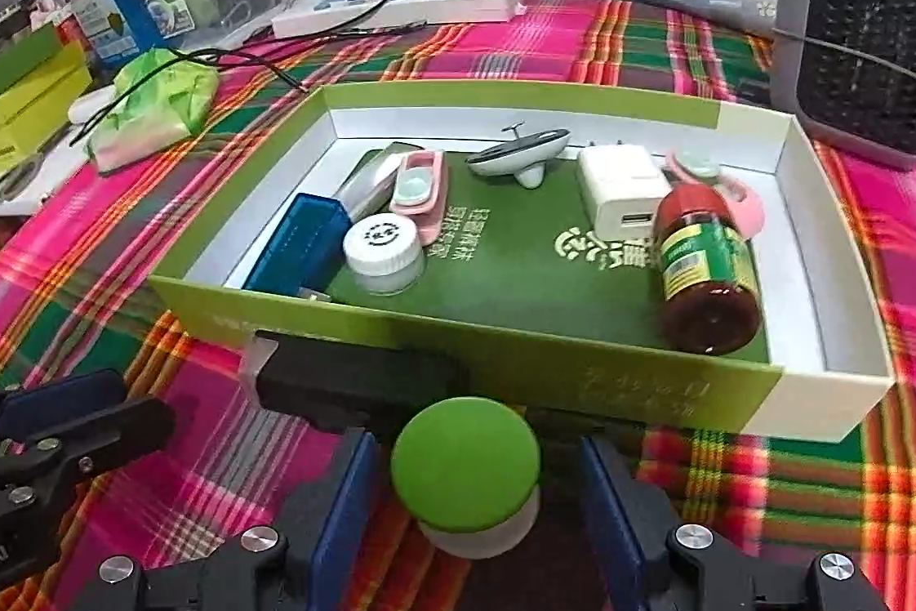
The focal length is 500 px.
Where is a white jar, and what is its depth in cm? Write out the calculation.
Location: (385, 253)
Edge pixels: (375, 215), (392, 292)
Span in the image = sqrt((392 - 375)**2 + (292 - 215)**2) = 79 px
True span ~ 2.9 cm
Depth = focal length * true span / span in the image = 500 * 2.9 / 79 = 18.4 cm
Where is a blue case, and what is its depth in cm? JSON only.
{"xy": [300, 245], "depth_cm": 17.4}
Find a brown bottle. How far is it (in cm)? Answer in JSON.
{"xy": [708, 282], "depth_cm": 13.1}
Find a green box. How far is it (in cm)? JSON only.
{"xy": [638, 392], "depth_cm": 12.7}
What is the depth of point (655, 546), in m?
0.075
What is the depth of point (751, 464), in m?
0.125
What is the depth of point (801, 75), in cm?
20.3
